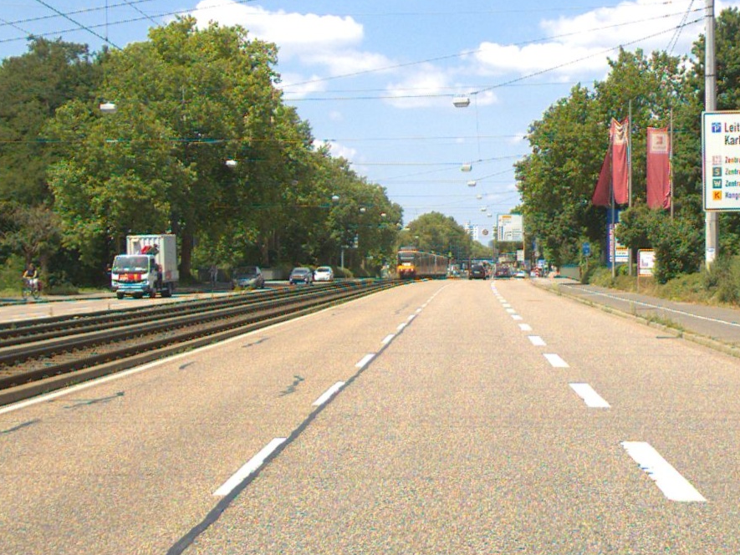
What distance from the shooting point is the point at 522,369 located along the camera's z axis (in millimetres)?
18845

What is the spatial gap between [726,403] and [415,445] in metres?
4.79

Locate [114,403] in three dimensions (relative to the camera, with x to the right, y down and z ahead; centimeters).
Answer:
(-268, 127, 1462)

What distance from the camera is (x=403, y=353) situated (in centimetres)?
2247

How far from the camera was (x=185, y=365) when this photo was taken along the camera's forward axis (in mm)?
19564

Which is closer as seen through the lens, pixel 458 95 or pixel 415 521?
pixel 415 521

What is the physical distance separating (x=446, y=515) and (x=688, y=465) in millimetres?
2602

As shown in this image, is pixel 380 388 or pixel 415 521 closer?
pixel 415 521

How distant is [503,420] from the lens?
42.2ft

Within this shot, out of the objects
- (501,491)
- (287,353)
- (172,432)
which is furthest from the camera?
(287,353)

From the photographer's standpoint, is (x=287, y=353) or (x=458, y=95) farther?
(x=458, y=95)

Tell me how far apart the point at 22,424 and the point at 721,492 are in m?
6.82

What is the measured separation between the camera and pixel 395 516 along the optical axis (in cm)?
806

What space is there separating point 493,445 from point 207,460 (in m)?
2.40

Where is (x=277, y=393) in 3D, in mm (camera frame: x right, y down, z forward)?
(-1042, 1253, 15509)

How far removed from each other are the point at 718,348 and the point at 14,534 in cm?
1753

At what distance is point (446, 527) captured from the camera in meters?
7.65

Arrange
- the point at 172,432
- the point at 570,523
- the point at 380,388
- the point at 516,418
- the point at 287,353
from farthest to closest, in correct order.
the point at 287,353
the point at 380,388
the point at 516,418
the point at 172,432
the point at 570,523

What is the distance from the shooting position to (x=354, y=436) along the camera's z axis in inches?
465

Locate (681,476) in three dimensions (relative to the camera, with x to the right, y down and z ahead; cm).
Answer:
(218, 134, 932)

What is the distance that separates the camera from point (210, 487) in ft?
29.6

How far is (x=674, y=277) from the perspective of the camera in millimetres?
51330

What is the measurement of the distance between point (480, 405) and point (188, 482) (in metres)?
5.42
